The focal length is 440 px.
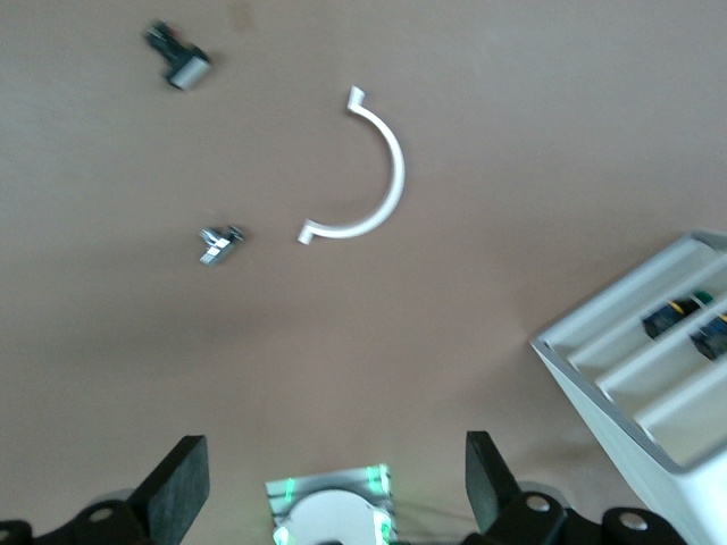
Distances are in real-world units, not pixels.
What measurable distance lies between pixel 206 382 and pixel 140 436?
13.5 centimetres

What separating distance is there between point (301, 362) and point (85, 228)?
0.324 m

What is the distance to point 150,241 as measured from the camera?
552 mm

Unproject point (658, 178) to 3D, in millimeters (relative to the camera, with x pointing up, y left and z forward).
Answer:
(133, -391, 586)

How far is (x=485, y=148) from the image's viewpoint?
555mm

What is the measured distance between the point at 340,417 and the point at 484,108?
47.2 centimetres

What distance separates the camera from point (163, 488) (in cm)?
11.8

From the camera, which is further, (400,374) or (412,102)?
(400,374)

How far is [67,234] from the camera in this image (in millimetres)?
540

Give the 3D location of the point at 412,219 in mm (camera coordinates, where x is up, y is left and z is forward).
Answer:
(75, -60, 575)

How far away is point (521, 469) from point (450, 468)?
0.122m

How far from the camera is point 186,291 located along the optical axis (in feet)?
1.892

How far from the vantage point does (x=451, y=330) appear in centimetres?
63.1

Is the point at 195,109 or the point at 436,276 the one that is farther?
the point at 436,276

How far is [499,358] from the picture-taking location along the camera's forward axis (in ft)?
2.141

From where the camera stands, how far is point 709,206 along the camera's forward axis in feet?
1.982

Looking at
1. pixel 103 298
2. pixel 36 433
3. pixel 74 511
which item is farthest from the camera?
pixel 74 511
